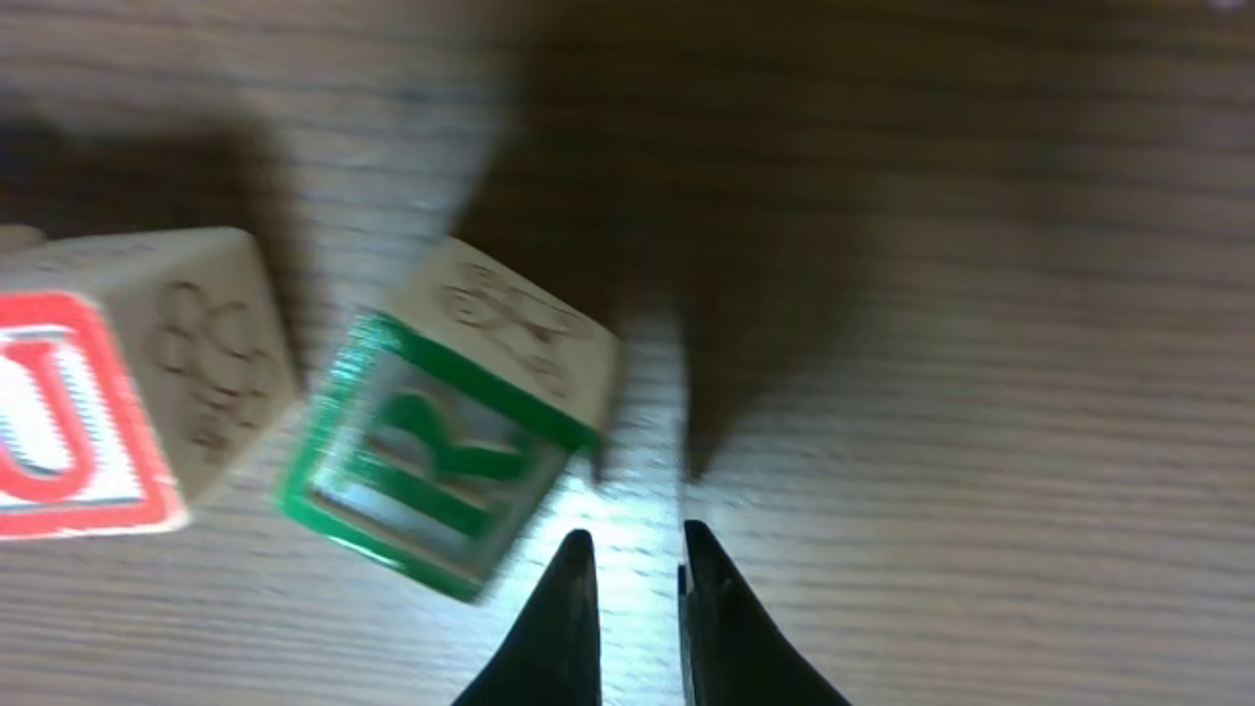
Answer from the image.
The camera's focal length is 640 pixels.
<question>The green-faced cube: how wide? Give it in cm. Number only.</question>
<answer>2.7</answer>
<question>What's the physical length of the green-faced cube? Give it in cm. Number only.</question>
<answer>4.1</answer>
